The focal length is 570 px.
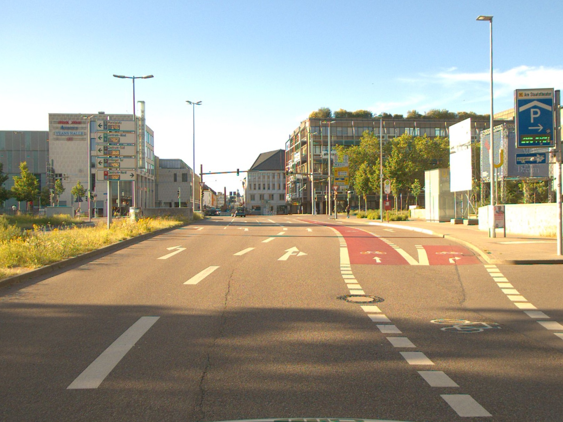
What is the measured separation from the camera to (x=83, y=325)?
278 inches

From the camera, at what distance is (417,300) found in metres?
9.17

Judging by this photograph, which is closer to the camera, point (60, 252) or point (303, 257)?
point (60, 252)

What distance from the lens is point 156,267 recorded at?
13.3 meters

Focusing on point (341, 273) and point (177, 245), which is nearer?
point (341, 273)

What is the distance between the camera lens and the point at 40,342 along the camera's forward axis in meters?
6.28

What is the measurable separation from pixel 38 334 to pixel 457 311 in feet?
18.5

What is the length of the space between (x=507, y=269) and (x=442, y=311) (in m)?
5.17

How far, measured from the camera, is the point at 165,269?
1291cm

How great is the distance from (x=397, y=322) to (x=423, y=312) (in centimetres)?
86

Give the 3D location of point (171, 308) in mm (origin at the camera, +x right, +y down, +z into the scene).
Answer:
(-1583, 1339, 8218)

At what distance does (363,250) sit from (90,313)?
1108cm

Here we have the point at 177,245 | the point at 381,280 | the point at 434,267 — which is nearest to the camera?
the point at 381,280

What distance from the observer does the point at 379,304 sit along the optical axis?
8921mm

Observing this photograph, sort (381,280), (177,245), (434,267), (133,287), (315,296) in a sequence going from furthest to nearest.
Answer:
(177,245) → (434,267) → (381,280) → (133,287) → (315,296)

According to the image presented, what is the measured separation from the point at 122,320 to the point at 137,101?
70.1 ft

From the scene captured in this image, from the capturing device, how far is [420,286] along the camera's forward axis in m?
10.7

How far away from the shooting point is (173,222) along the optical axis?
37.8 m

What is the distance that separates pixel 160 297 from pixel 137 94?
65.8ft

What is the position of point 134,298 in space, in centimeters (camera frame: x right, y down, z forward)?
(-235, 133, 910)

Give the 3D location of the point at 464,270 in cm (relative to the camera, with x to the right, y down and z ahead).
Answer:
(413, 129, 1277)

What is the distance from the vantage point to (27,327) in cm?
704
